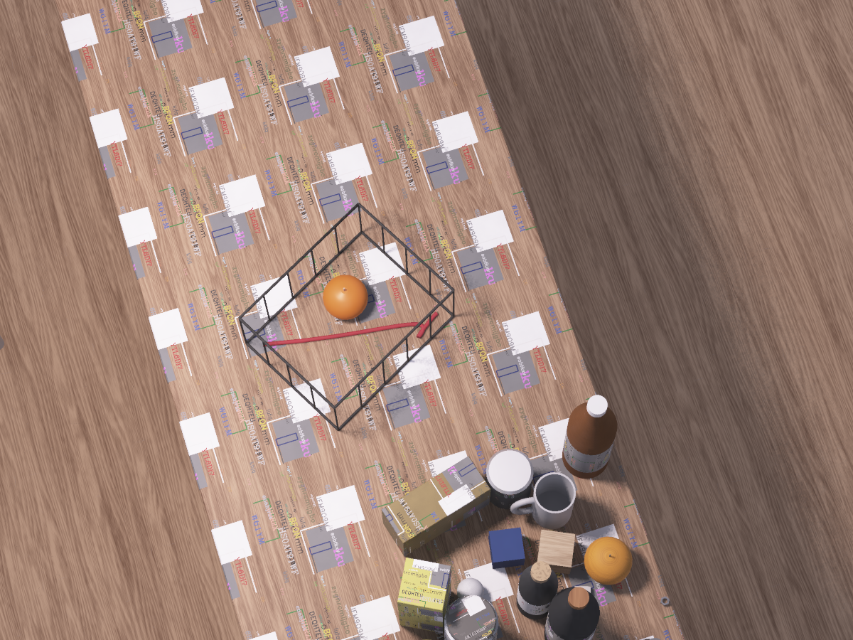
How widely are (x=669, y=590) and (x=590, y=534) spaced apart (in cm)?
88.5

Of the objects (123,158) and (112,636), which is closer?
(123,158)

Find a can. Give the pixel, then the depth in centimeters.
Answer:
(509, 477), 345.9 centimeters

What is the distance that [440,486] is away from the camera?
3.47 meters

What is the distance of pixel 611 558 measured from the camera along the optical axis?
3458 millimetres

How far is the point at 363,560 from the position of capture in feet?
11.59

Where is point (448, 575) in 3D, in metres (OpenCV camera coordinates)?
(0.034, 0.384, 3.328)

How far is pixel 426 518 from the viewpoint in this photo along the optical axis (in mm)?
3451

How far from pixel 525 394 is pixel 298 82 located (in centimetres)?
67.4

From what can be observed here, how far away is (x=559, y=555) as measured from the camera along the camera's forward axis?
11.407 feet

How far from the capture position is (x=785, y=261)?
459.0cm

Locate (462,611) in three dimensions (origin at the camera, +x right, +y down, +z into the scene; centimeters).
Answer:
(5.4, 44.2, 335.6)

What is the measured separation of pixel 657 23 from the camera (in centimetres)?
476.1

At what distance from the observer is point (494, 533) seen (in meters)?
3.49

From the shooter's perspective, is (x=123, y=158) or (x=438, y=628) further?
(x=123, y=158)

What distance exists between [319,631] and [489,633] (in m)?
0.30

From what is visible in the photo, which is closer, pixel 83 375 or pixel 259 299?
pixel 259 299

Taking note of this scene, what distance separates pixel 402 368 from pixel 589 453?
1.247 feet
